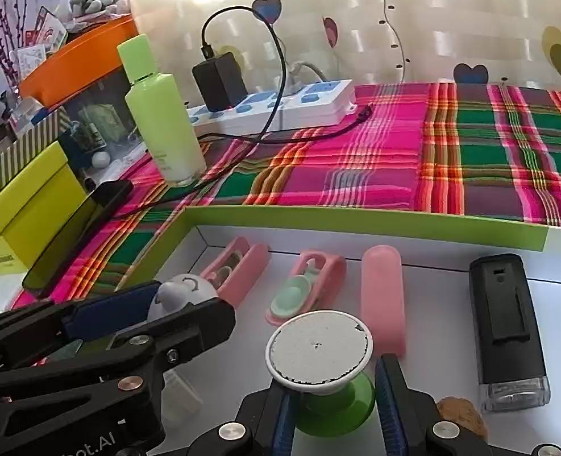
the spot at (x=343, y=365) depth (from camera): 93 millimeters
which nearer the spot at (x=144, y=350) vs the spot at (x=467, y=299): the spot at (x=144, y=350)
the spot at (x=178, y=69) camera depth: 527 millimeters
the spot at (x=440, y=332) range from camera: 134 millimeters
the spot at (x=212, y=240) camera distance: 227 millimeters
